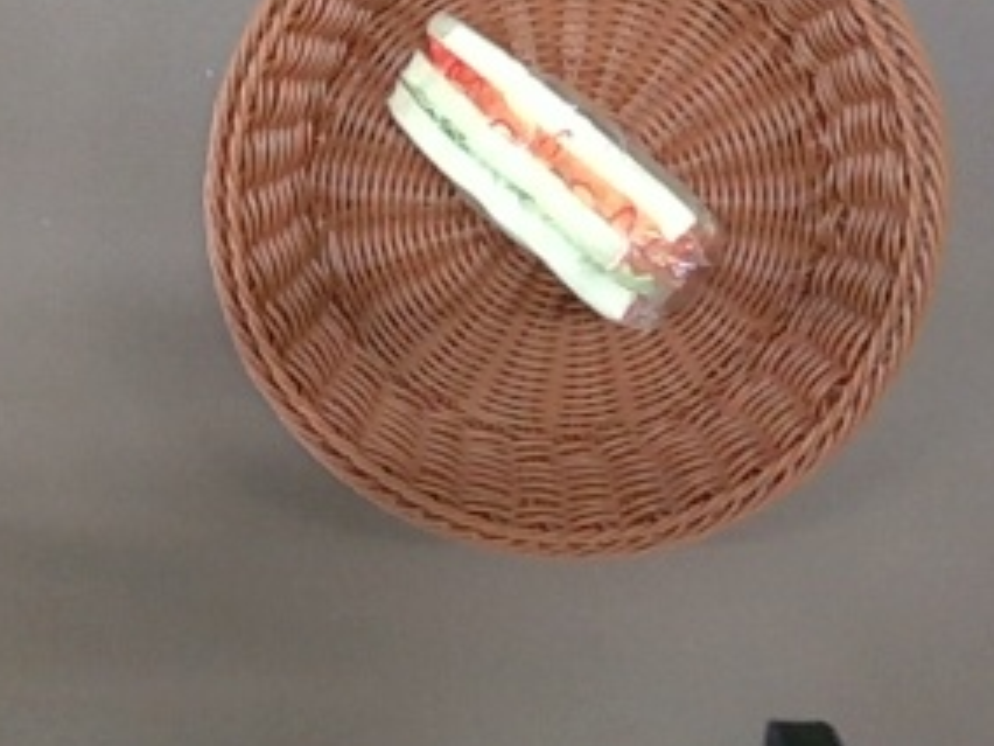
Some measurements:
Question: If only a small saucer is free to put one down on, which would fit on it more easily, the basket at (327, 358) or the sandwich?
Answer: the sandwich

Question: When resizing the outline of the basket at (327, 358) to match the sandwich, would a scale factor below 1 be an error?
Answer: no

